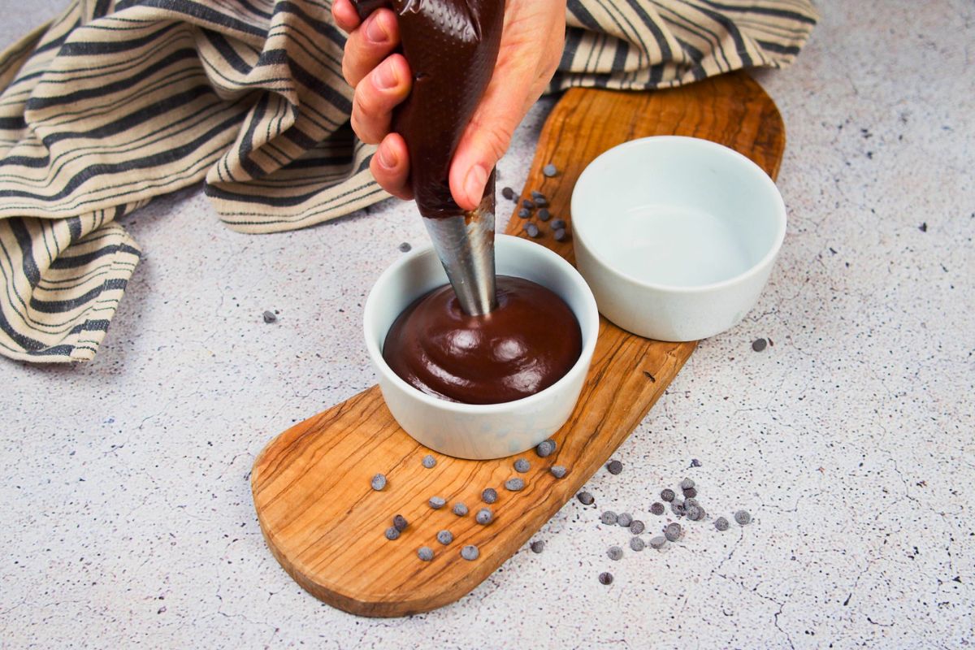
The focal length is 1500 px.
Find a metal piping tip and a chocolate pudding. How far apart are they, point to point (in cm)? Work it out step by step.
Metal piping tip: at (468, 254), depth ≈ 58.6 cm
Chocolate pudding: at (486, 344), depth ≈ 60.0 cm
Difference in the image plane ≈ 3.6 cm
Depth difference = 60.0 - 58.6 = 1.4 cm
Straight-line distance = √(difference in the image plane² + depth difference²) = √(3.6² + 1.4²) = 3.9 cm
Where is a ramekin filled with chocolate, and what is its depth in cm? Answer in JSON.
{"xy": [483, 352], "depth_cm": 60.0}
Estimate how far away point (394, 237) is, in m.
0.738
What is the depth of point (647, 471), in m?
0.637
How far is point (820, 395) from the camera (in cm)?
66.3
